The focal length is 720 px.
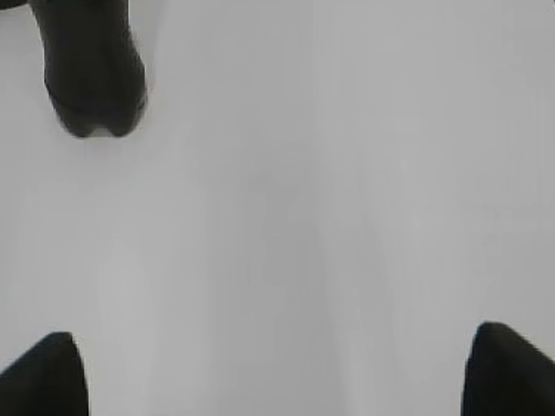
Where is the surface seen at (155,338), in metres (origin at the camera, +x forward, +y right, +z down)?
(0.385, -0.065, 0.070)

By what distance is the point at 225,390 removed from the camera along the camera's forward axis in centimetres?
36.9

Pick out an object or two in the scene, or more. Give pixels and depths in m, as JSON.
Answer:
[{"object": "white table", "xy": [374, 204], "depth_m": 0.444}, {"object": "cola", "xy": [86, 12], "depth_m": 0.389}]

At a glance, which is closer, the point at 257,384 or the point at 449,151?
the point at 257,384

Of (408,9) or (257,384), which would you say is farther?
(408,9)

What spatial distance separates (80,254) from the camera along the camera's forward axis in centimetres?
41.5

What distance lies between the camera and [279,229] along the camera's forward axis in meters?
0.430

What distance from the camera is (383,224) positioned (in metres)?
0.435

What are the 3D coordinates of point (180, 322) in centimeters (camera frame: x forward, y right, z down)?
(39.1, -5.2, 6.2)

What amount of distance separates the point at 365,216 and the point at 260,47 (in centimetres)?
16.1

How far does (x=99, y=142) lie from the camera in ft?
1.528

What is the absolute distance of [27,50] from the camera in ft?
1.684

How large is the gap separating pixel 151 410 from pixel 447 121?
27.0 centimetres

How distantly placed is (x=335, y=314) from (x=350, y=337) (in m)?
0.015

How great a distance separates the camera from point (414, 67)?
0.518m

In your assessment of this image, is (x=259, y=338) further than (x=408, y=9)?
No

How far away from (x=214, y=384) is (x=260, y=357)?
28 millimetres

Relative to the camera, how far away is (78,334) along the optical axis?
385mm
